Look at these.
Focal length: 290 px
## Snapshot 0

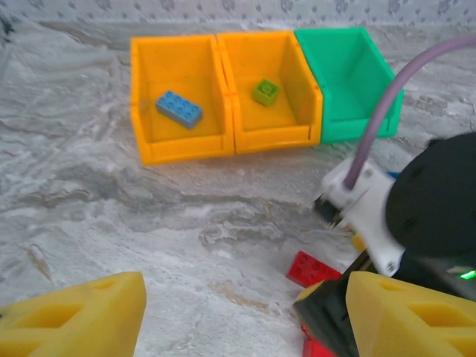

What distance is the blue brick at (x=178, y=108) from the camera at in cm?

about 42.2cm

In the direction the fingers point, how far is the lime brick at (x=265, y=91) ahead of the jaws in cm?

about 39.6cm

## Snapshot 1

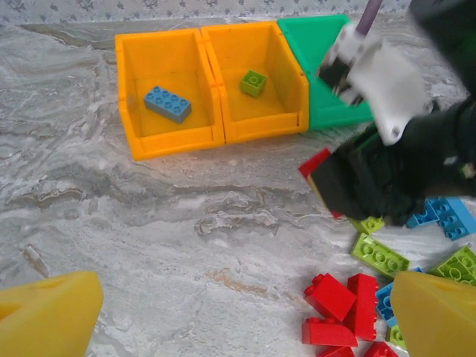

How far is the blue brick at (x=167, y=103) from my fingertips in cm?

about 37.7cm

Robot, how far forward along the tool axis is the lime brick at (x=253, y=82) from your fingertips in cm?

about 40.7cm

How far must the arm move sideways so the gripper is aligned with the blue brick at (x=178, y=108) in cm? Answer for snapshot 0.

9.6cm left

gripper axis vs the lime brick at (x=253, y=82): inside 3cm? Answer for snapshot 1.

yes

